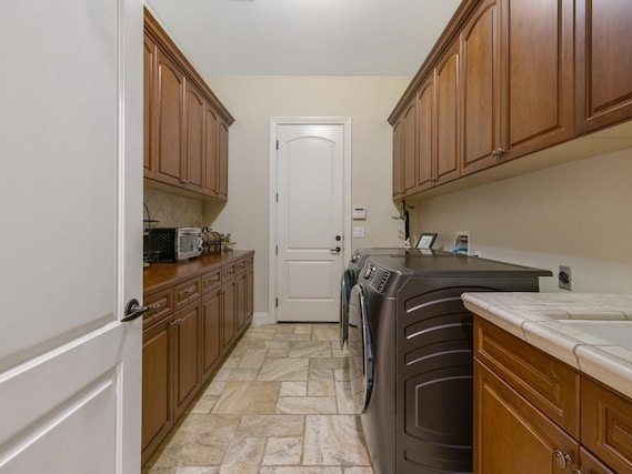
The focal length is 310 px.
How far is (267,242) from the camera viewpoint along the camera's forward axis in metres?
3.56

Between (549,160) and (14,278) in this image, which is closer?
(14,278)

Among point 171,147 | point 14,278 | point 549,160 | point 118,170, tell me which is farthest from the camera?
point 171,147

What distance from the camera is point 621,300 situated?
1058 mm

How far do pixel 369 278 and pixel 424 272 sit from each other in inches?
12.7

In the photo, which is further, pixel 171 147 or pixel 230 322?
pixel 230 322

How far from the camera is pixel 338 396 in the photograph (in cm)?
206

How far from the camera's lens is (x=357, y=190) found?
3558mm

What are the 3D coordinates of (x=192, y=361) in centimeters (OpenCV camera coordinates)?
(-73, 74, 181)

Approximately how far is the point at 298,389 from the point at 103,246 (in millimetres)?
1782

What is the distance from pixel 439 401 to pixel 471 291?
1.54ft

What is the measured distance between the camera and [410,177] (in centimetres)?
281

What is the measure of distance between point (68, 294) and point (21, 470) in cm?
32

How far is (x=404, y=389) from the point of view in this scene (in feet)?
4.10

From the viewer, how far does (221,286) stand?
2.36 metres

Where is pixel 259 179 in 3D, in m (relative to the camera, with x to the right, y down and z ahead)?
(-0.65, -0.67, 3.55)

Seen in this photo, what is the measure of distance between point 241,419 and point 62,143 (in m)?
1.74

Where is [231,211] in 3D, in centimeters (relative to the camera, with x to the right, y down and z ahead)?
(-98, -30, 355)

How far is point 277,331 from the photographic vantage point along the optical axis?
3.34 m

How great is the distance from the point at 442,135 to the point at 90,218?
2.05m

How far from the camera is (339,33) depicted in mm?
2688

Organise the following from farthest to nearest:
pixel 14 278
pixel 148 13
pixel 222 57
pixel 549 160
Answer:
pixel 222 57
pixel 148 13
pixel 549 160
pixel 14 278

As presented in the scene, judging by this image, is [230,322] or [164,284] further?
[230,322]
